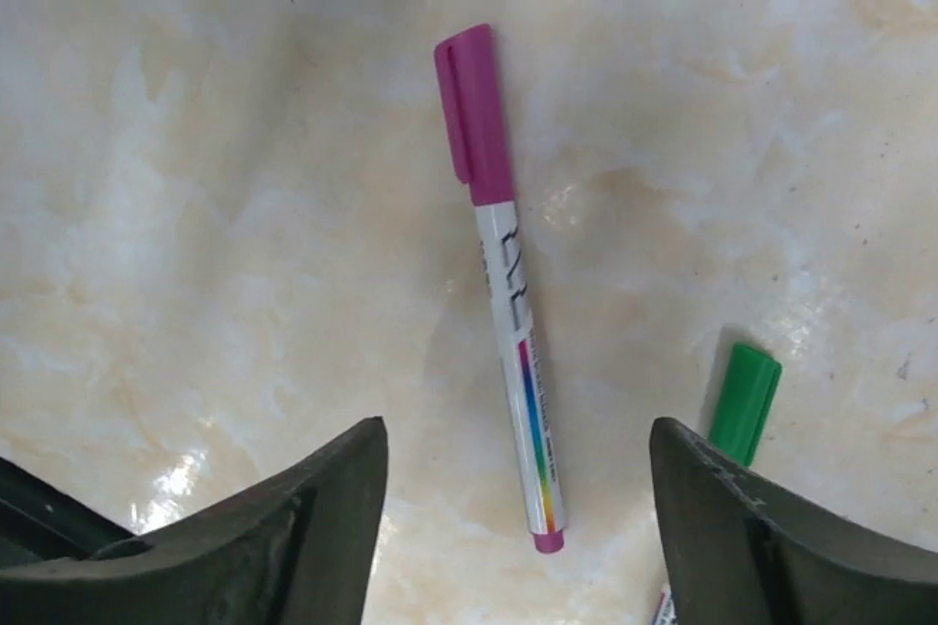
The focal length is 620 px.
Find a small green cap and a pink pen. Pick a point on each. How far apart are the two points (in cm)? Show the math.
Small green cap: at (751, 377), depth ~ 16.0 cm
Pink pen: at (466, 70), depth ~ 14.7 cm
Gap in the image plane ~ 10.4 cm
Depth gap = 16.0 - 14.7 = 1.3 cm
Total distance = sqrt(gap in the image plane**2 + depth gap**2) = sqrt(10.4**2 + 1.3**2) = 10.5 cm
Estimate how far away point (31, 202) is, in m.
0.176
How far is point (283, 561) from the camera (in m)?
0.083
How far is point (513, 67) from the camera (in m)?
0.151
